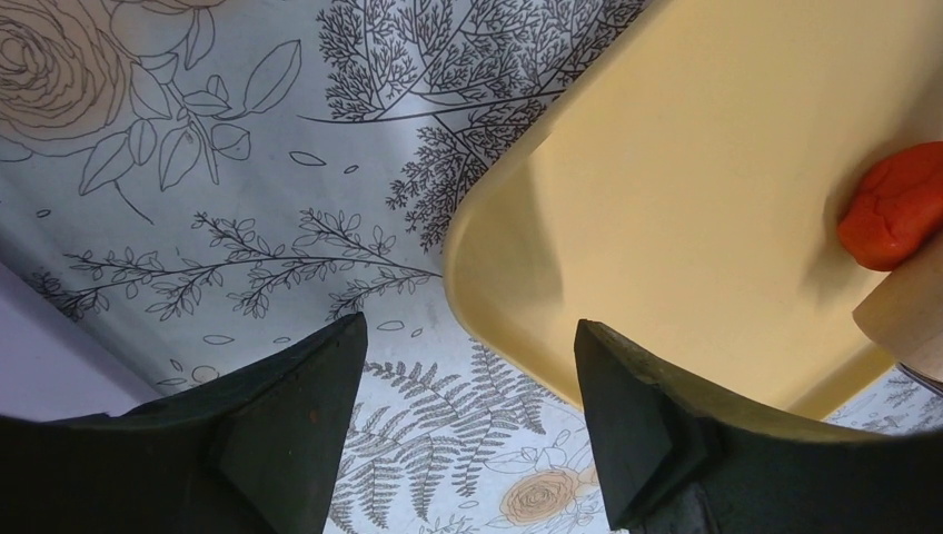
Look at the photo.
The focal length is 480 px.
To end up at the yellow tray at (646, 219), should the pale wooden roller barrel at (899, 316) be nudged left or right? Left
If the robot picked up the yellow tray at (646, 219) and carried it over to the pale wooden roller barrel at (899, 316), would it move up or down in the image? Down
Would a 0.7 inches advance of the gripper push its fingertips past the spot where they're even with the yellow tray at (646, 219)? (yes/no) No
